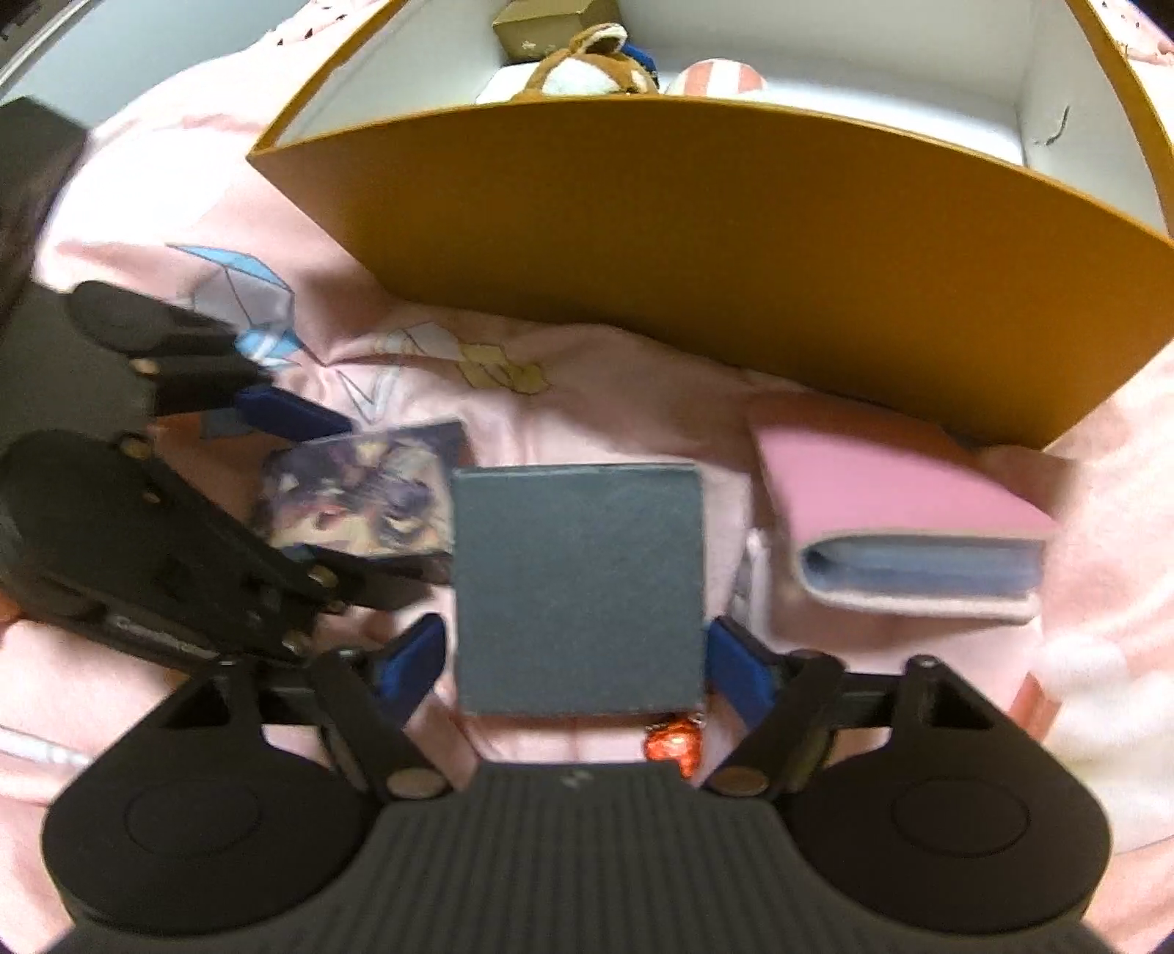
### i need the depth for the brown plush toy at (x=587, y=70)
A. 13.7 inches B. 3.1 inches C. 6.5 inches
C

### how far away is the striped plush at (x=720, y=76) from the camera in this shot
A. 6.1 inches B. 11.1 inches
A

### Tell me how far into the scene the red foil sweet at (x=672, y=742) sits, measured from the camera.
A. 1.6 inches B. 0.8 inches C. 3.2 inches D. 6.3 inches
D

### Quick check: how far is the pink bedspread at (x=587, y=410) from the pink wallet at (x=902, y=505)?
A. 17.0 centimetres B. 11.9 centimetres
B

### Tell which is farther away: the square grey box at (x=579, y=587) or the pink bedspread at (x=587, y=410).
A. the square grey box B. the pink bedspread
B

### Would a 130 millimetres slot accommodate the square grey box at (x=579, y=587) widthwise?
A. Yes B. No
A

